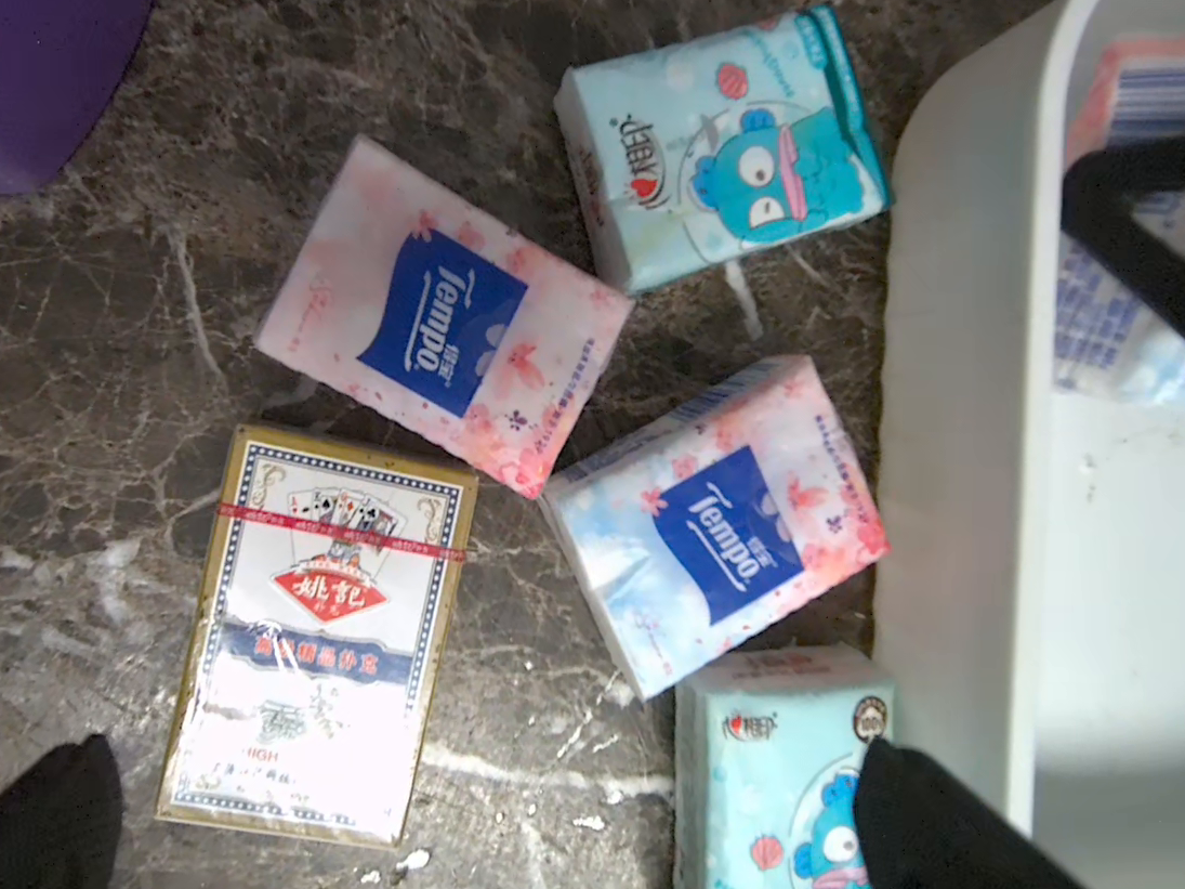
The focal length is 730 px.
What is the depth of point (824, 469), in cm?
18.0
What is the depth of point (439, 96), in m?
0.193
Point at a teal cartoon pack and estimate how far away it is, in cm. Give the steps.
Location: (720, 147)
Edge pixels: (692, 41), (747, 251)
Apparent size = sqrt((747 - 692)**2 + (251 - 41)**2) = 217 px
Physical size ~ 4.9 cm
Depth = focal length * physical size / apparent size = 730 * 4.9 / 217 = 16.5 cm
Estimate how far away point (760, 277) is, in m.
0.208
